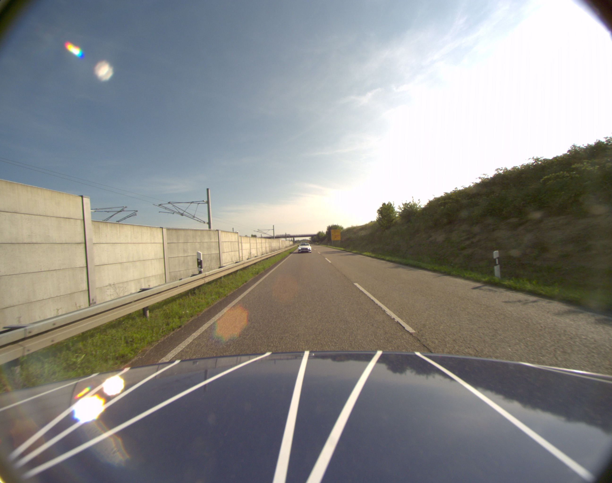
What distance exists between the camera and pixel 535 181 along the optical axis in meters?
13.1

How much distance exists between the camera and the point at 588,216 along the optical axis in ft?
28.4

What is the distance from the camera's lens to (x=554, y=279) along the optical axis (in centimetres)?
730

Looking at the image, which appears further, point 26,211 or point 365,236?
point 365,236

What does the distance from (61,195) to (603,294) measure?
18513 millimetres

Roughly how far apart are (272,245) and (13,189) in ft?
173

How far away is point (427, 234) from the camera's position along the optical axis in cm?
1972

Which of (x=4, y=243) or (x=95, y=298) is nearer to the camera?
(x=4, y=243)

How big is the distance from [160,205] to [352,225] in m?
62.2

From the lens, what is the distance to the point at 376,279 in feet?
29.6

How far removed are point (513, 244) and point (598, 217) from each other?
2592 mm

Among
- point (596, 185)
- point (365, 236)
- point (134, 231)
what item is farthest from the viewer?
point (365, 236)

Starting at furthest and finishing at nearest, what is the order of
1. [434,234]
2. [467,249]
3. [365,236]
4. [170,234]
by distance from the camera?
[365,236] > [434,234] > [170,234] > [467,249]

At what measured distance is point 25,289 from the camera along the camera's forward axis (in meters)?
7.17

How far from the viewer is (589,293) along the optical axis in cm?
618

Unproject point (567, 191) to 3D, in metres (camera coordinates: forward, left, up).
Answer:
(10.22, -12.40, 2.48)

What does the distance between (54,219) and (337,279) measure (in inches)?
442

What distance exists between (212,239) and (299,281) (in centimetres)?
1217

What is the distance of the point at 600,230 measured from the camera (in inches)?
304

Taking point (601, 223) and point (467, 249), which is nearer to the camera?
point (601, 223)

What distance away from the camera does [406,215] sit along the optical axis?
1102 inches

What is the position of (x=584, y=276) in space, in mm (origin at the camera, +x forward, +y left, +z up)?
(6620, -8555, -1022)

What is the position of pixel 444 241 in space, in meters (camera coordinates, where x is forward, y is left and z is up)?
(15.81, -10.08, 0.17)
